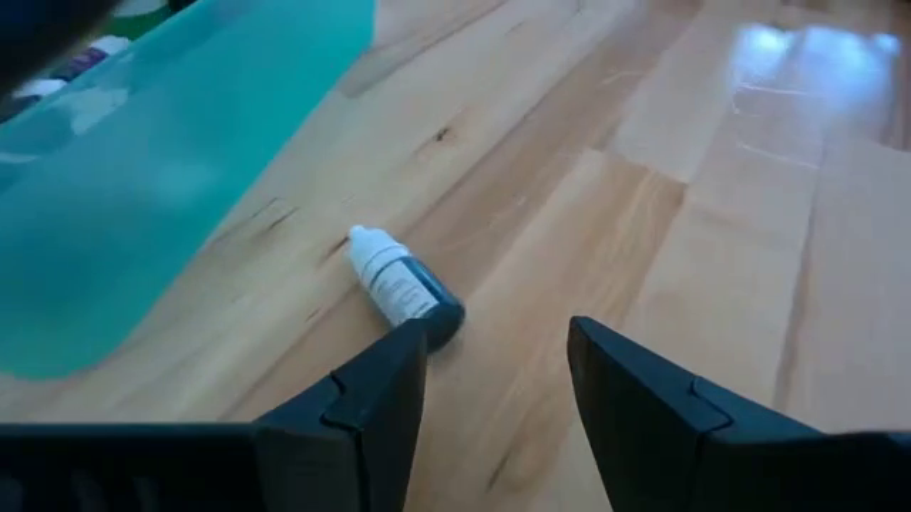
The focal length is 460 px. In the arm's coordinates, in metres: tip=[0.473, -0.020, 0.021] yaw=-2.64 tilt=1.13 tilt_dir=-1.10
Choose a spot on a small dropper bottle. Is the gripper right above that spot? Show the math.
Small dropper bottle: at (409, 293)
Going straight down, the gripper lands at: (490, 390)
Error right in the image ≈ -0.024 m
Error up in the image ≈ 0.017 m
Image right, in the arm's axes = (cos(yaw), sin(yaw)) = (cos(-2.64), sin(-2.64)) = (-0.877, -0.481)
Image up, in the arm's axes = (-sin(yaw), cos(yaw)) = (0.481, -0.877)
Move = error right · image right + error up · image up = -0.024 · (-0.877, -0.481) + 0.017 · (0.481, -0.877) = (0.029, -0.003) m
New position = tip + move = (0.473, -0.020) + (0.029, -0.003) = (0.502, -0.023) m
Distance to move = √(0.029² + (-0.003)²) = 0.029 m
Lined up (within 0.02 m)? 0.029 ≥ 0.02, so no
